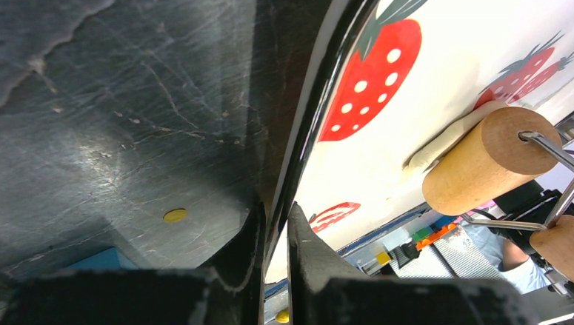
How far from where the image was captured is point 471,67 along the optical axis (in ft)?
0.443

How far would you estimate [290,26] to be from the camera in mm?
72

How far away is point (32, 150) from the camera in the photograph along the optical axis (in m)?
0.063

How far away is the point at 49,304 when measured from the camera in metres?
0.034

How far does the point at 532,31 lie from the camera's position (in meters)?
0.137

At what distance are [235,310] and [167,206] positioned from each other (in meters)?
0.066

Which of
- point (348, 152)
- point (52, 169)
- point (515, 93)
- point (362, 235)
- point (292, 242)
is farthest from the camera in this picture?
point (362, 235)

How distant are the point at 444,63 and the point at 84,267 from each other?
0.485 feet

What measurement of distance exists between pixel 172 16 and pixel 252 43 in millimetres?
19

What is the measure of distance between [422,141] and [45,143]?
180 millimetres

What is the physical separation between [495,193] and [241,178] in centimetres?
16.4

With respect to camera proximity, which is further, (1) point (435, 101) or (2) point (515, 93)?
(2) point (515, 93)

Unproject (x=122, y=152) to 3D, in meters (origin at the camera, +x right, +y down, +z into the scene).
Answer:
(-0.040, -0.002, 0.076)

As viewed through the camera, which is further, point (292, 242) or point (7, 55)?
point (292, 242)

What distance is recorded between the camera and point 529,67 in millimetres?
176

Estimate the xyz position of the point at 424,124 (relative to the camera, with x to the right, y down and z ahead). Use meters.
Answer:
(0.070, -0.019, 0.165)

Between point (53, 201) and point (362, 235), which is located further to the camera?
point (362, 235)

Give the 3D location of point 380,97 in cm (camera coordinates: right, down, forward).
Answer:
(3.3, -2.3, 11.5)

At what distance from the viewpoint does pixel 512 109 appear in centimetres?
18.4

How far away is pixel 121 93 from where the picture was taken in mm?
63

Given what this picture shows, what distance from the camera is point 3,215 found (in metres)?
0.073

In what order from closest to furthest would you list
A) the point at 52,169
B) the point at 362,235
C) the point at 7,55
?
the point at 7,55
the point at 52,169
the point at 362,235

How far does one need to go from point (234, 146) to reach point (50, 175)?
0.047 metres
